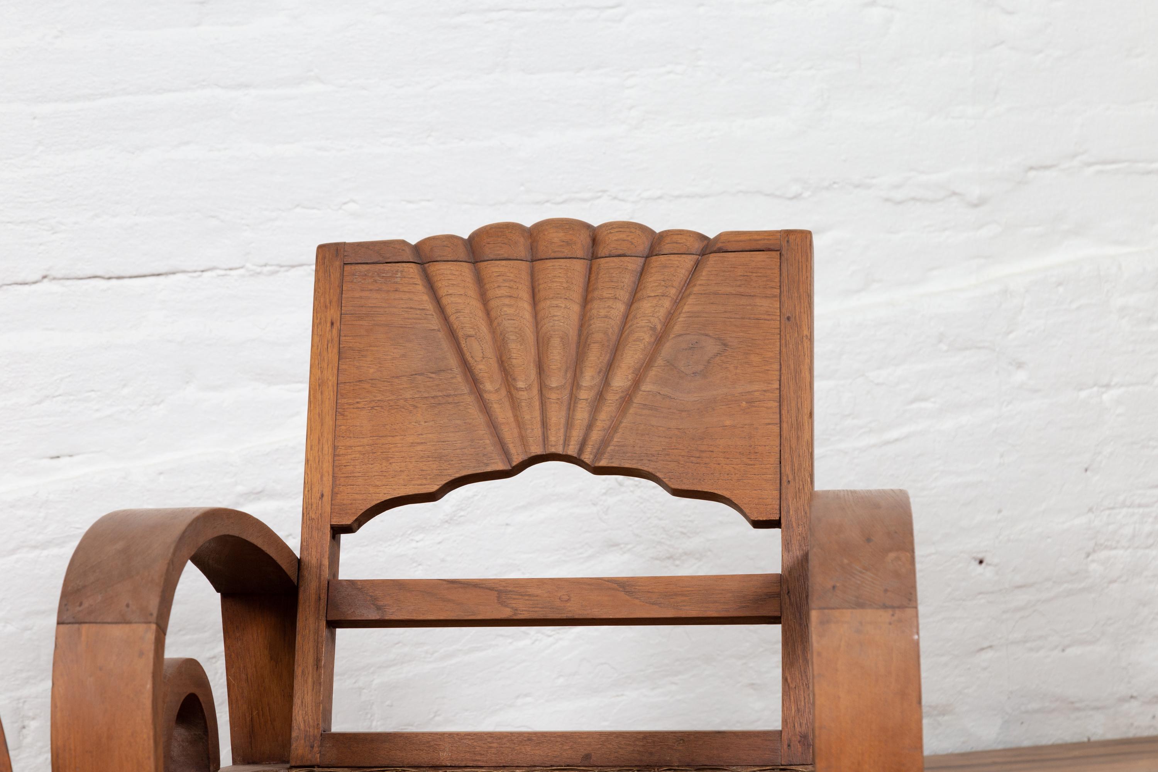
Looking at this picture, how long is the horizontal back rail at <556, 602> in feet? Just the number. 1.5
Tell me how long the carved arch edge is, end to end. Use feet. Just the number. 1.5
